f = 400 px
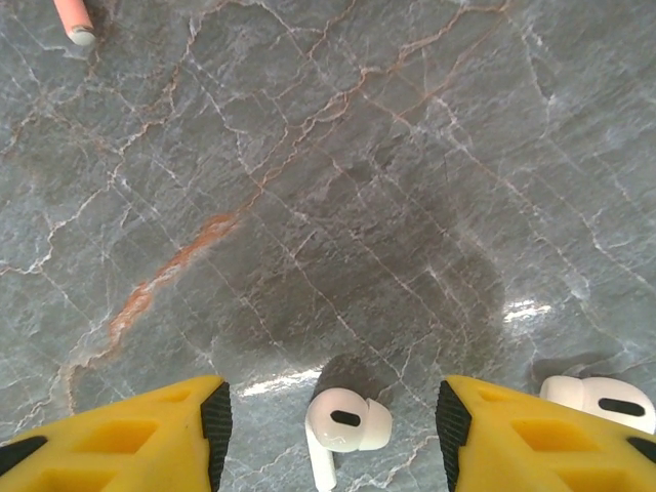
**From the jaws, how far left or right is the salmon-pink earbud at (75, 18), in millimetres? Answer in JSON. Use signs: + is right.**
{"right_mm": -61}

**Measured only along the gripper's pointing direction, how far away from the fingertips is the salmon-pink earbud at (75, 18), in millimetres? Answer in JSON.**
{"result_mm": 40}

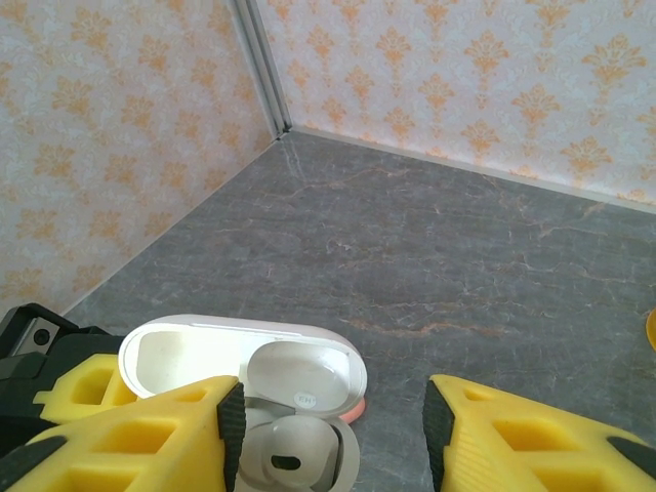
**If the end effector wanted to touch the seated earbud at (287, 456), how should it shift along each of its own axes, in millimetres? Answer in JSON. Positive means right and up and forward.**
{"right_mm": -11, "up_mm": -19, "forward_mm": -3}

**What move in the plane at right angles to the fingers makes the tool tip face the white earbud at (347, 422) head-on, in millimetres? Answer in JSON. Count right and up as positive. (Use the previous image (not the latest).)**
{"right_mm": 4, "up_mm": -11}

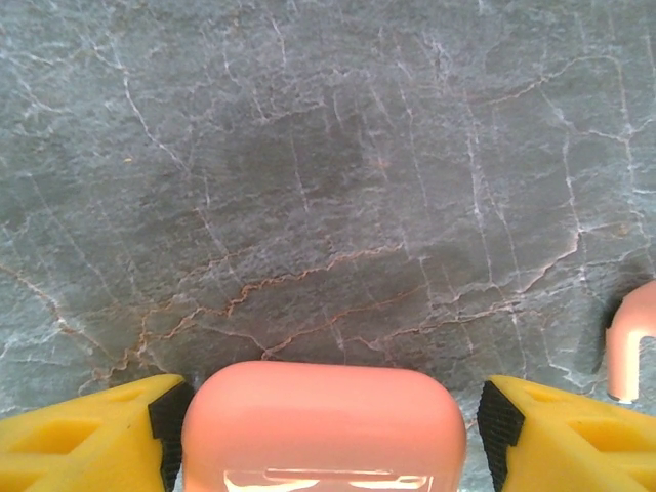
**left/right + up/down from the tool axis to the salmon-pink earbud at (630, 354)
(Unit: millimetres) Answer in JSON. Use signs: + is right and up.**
{"right_mm": 70, "up_mm": 8}

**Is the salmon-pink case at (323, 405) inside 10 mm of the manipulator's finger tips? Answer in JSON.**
{"result": false}

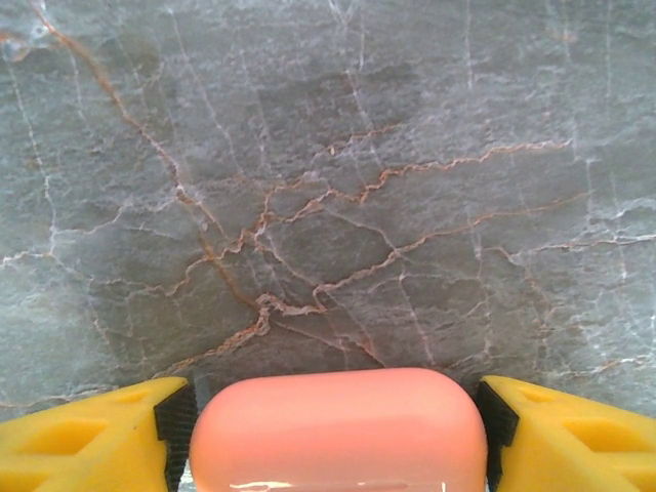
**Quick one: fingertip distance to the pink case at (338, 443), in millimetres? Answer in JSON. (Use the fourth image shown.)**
{"result_mm": 21}

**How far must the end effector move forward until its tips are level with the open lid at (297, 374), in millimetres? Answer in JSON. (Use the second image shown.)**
{"result_mm": 11}

